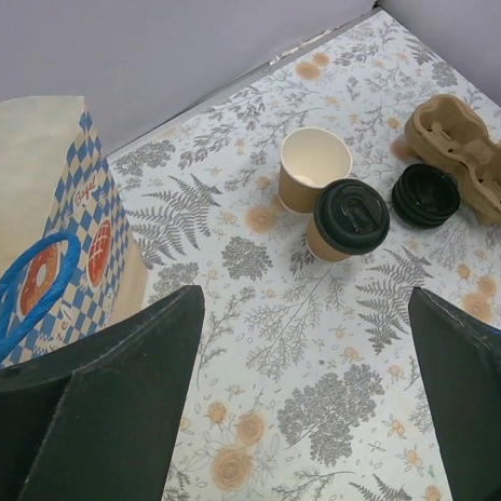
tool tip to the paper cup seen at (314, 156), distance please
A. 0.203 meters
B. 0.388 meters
B
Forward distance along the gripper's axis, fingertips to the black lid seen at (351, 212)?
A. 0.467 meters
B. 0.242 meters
B
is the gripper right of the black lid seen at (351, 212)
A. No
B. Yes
A
